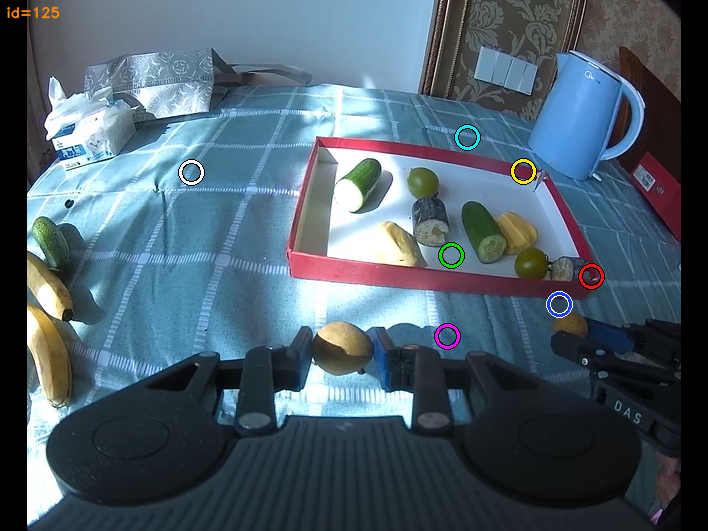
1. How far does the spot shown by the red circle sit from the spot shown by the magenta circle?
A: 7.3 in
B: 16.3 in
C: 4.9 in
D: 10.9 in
A
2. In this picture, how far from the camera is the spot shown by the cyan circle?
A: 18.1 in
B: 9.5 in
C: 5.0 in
A
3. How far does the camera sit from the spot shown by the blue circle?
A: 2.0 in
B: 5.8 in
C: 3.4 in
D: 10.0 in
D
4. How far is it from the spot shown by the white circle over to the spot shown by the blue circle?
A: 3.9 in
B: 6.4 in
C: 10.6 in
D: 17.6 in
D
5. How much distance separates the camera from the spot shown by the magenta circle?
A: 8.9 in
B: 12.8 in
A
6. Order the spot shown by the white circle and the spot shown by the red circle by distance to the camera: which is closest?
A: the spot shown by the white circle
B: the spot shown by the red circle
B
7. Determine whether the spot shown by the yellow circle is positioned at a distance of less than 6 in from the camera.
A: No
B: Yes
A
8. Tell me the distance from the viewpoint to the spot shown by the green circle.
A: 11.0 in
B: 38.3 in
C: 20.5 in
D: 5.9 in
A
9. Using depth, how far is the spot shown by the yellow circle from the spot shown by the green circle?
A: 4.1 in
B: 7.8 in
B
